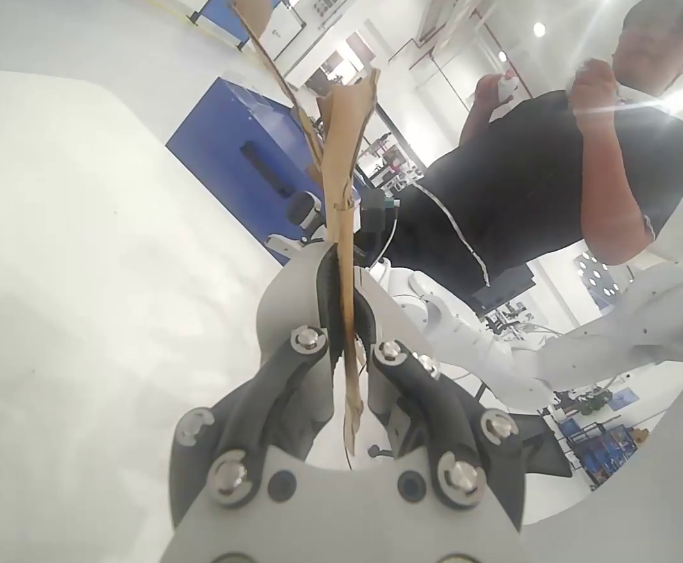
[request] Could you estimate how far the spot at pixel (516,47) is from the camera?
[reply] About 538 cm
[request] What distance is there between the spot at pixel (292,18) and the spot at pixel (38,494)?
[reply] About 637 cm
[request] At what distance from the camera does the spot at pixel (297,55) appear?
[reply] About 528 cm
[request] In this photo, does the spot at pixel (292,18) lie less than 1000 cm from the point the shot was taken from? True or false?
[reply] True
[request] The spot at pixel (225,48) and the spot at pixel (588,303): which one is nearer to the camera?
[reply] The spot at pixel (225,48)
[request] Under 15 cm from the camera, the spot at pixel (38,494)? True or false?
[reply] False
